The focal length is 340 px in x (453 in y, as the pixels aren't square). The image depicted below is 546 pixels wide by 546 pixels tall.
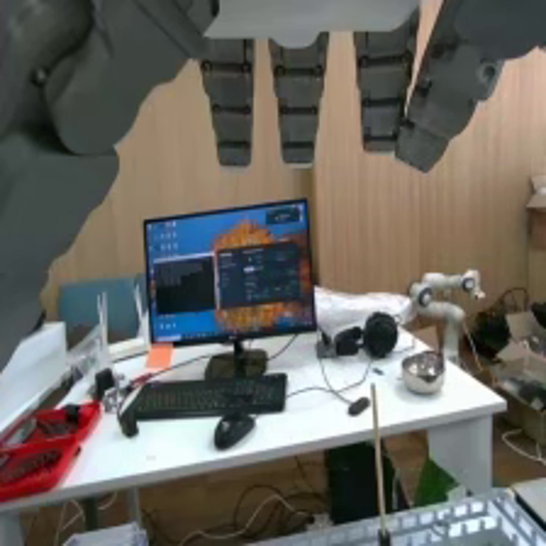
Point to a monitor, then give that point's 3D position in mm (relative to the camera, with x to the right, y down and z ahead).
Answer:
(232, 274), at (-143, 5, 1093)

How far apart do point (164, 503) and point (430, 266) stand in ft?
8.052

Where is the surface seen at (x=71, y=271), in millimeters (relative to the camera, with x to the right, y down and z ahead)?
(-1676, -1, 2714)

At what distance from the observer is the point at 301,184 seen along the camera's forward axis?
9.331 ft

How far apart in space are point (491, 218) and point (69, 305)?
3563 millimetres

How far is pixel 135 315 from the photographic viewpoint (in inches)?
99.35

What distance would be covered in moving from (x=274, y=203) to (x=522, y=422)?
1.974m

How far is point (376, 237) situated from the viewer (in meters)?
2.738

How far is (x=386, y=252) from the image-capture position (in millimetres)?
2758

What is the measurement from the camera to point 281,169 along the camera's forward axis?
2820mm

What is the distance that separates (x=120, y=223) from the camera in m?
2.726

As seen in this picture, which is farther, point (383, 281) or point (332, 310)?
point (383, 281)

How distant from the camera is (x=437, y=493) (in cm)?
120.1

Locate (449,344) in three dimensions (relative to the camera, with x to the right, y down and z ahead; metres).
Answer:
(1.377, 0.437, 2.644)

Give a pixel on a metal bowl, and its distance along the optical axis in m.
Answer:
(425, 371), 0.858 m

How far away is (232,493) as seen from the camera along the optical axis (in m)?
1.795

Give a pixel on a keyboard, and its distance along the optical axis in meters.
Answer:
[208,396], 0.935 meters

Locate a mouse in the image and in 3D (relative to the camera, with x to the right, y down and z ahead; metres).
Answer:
[235, 430], at (-0.094, 0.272, 0.759)

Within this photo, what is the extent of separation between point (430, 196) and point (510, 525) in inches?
107.96

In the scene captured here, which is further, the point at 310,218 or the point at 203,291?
the point at 310,218

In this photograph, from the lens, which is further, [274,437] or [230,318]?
[230,318]
